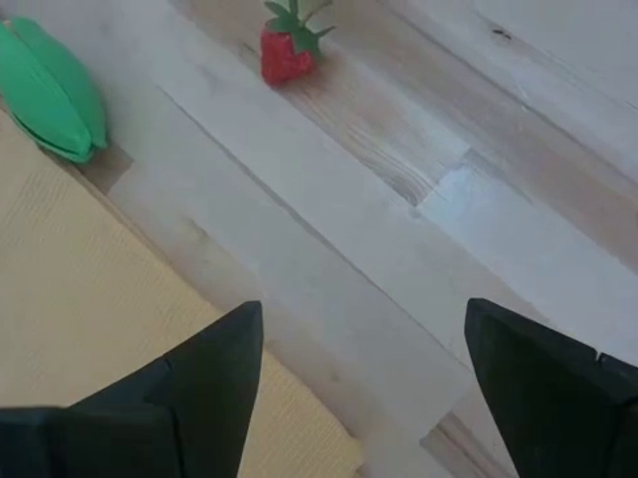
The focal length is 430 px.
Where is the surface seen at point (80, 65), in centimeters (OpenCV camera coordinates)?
(-14.2, -10.3, 25.7)

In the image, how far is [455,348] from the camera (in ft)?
0.70

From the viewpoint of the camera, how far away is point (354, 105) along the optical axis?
0.24m

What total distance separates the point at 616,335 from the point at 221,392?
0.20m

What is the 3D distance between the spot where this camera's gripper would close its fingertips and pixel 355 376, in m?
0.12

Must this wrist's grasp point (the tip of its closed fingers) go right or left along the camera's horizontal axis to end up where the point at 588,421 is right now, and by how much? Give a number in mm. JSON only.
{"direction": "right", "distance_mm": 28}

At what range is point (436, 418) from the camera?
0.692 feet

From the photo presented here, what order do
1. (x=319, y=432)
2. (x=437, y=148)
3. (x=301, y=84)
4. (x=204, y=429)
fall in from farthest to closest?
(x=301, y=84) → (x=437, y=148) → (x=319, y=432) → (x=204, y=429)

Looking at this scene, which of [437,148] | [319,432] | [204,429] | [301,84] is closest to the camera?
[204,429]

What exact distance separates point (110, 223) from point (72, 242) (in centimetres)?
2.7

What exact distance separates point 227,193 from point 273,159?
0.106 ft

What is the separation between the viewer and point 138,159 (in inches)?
10.39

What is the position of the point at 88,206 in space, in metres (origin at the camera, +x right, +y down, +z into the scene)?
(-0.134, -0.019, 0.252)

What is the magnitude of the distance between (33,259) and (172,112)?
120mm

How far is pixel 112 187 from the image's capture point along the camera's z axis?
265 millimetres

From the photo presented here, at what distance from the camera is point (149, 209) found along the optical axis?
258mm

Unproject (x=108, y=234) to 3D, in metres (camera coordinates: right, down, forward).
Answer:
(-0.120, -0.003, 0.247)

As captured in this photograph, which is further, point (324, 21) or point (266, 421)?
point (324, 21)

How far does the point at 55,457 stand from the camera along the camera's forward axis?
1.45 inches

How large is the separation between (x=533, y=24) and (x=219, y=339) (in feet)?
0.78

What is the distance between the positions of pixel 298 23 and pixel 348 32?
3.5cm

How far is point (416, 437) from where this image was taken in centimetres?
21.2

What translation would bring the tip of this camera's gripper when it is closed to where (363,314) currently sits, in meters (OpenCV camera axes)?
(0.011, 0.020, 0.116)

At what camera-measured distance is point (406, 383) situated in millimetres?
216

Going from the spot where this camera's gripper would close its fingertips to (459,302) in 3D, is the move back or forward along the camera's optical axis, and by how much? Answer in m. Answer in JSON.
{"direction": "forward", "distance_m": 0.107}

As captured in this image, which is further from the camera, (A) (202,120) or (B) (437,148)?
(A) (202,120)

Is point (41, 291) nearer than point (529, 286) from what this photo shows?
No
